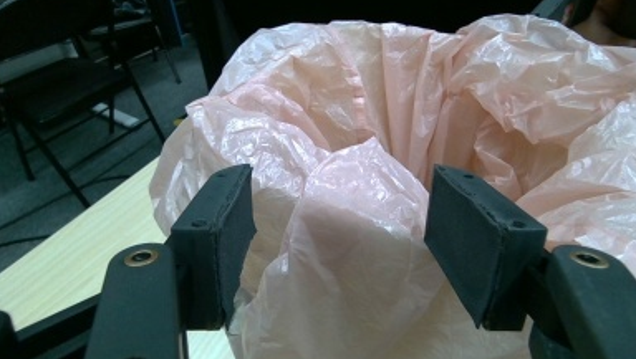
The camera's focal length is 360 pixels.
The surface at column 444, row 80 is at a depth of 232 mm.
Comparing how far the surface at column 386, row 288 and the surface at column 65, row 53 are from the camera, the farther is the surface at column 65, row 53.
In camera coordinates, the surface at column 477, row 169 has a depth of 239 mm.
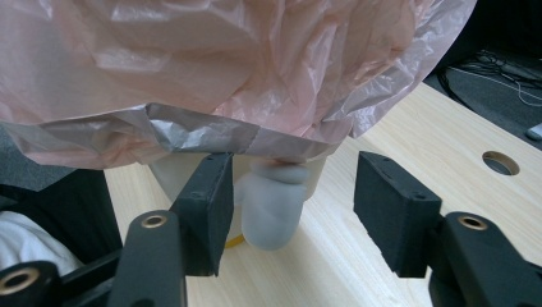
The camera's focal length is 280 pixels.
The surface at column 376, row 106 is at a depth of 134 mm.
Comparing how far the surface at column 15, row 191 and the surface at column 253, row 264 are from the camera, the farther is the surface at column 15, row 191.
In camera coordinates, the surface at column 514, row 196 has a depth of 379 mm.
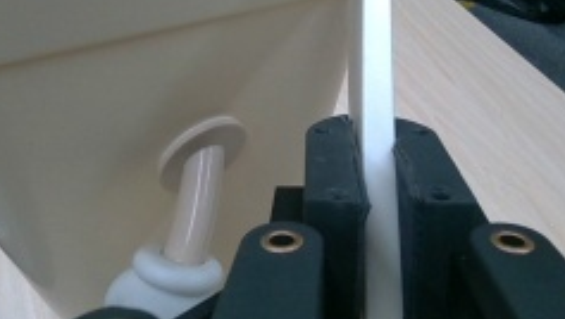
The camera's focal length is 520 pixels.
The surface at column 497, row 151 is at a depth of 496 mm.
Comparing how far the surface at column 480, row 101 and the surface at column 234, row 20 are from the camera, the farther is the surface at column 480, row 101.
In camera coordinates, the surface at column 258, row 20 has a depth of 152 mm.
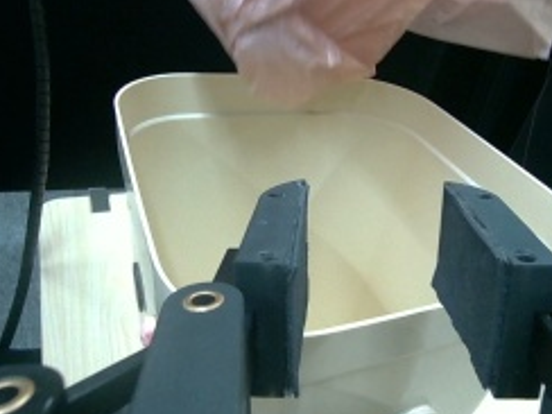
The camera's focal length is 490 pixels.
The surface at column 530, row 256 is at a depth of 72 mm.
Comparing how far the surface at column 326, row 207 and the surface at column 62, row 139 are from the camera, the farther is the surface at column 62, row 139.
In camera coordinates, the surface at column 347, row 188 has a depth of 310 mm.
